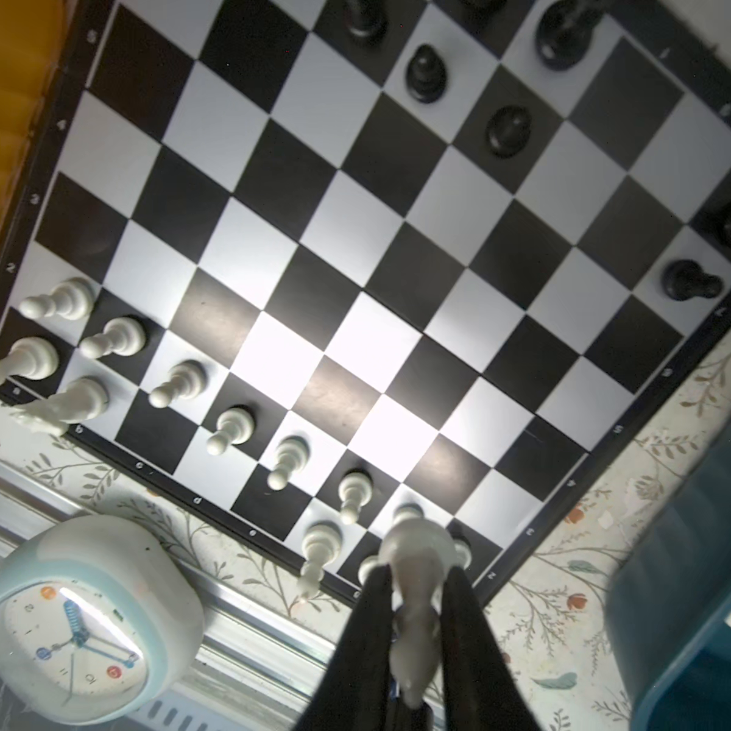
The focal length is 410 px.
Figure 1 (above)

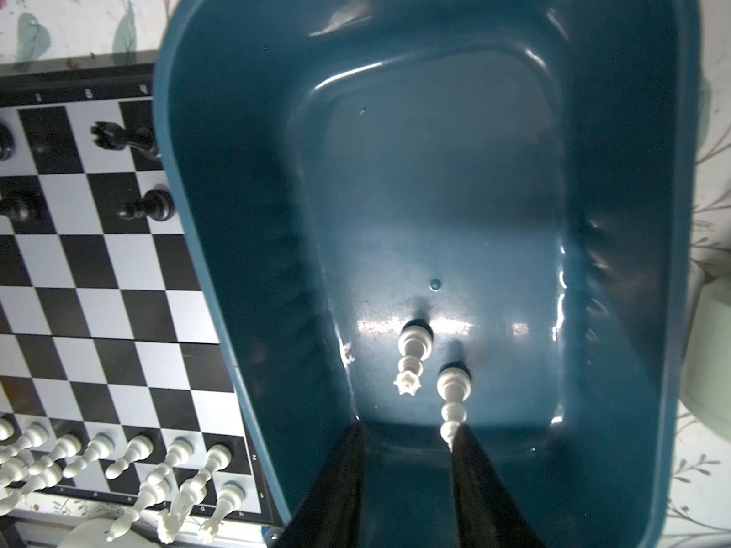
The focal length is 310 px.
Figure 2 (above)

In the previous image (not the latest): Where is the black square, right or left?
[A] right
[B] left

[A]

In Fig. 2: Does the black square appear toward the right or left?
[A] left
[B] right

[A]

